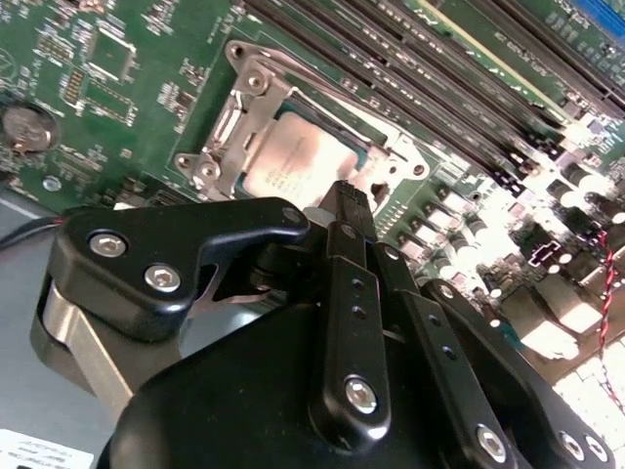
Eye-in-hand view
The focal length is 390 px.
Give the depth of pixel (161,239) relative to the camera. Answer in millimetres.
Roughly 82 mm.
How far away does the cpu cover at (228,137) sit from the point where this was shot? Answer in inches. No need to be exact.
Roughly 7 in.
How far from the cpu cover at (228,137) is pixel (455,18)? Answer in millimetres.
Roughly 103 mm.
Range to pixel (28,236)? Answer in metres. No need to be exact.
Roughly 0.18 m.
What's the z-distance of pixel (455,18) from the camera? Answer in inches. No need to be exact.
Roughly 6 in.
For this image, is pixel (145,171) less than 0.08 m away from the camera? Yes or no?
No.
